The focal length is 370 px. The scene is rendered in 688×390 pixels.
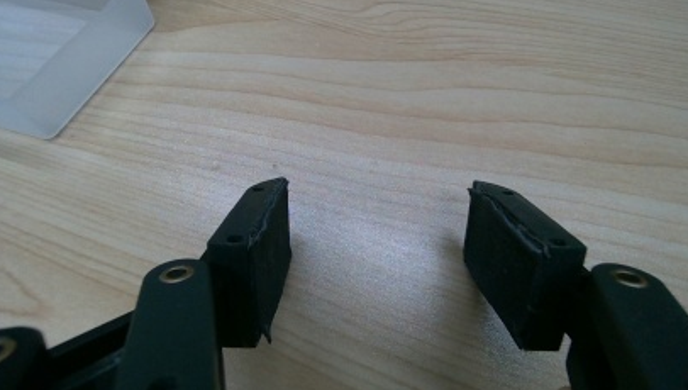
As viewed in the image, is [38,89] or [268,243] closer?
[268,243]

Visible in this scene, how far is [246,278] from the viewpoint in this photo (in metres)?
0.067

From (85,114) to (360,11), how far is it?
119mm

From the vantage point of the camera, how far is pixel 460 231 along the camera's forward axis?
0.112m

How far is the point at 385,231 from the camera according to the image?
4.41 inches

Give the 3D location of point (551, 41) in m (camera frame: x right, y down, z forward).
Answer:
(0.089, -0.066, 0.155)

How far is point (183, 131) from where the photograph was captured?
0.131 metres

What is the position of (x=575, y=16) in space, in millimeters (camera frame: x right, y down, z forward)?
(105, -81, 164)

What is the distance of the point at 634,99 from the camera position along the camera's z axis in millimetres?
139

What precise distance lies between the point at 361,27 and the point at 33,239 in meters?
0.141

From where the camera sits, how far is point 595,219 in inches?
4.48

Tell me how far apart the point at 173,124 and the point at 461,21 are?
128mm

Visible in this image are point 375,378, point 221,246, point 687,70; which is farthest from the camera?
point 687,70

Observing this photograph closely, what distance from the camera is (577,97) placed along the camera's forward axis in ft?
0.458

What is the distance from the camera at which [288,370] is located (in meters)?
0.093

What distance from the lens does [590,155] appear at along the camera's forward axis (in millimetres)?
126

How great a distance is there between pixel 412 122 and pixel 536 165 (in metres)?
0.045

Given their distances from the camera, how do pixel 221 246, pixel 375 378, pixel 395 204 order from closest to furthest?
pixel 221 246, pixel 375 378, pixel 395 204

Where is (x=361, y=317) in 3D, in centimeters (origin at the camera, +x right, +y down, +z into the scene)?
(0.5, 3.3, 9.9)

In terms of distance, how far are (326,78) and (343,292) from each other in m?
0.084

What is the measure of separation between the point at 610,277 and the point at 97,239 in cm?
12.9

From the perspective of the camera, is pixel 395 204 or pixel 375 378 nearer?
pixel 375 378

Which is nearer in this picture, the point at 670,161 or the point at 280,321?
the point at 280,321
